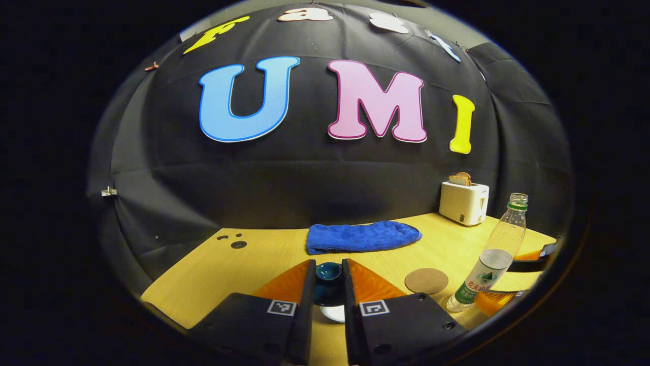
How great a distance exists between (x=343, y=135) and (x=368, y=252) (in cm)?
37.4

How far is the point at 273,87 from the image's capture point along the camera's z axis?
14.20 inches

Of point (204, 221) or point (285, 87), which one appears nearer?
point (285, 87)

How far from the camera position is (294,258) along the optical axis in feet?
1.258

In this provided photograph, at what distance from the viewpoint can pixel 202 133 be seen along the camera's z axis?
363mm

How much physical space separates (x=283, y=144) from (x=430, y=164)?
515 millimetres

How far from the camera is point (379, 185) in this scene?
0.523 meters

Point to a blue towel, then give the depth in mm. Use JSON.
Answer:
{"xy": [363, 237], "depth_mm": 464}

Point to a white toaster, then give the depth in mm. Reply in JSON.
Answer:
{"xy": [463, 202], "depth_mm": 447}

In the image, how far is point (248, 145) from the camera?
41.1 cm

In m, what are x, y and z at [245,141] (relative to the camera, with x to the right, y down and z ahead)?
(-0.233, -0.144, 0.401)

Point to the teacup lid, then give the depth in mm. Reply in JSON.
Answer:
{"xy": [328, 272], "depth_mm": 122}

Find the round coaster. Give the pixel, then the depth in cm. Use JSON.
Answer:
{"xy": [426, 280], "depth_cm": 24.0}

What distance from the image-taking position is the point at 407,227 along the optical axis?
1.473ft

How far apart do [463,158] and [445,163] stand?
13.7 centimetres

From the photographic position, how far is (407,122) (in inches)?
17.92

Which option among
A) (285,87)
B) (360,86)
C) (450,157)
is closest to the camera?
(285,87)

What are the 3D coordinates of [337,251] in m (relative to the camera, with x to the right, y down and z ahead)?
(0.024, 0.204, 0.422)

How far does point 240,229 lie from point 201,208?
7.06 inches

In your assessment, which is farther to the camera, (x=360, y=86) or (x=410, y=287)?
(x=360, y=86)

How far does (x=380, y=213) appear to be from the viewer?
0.569m
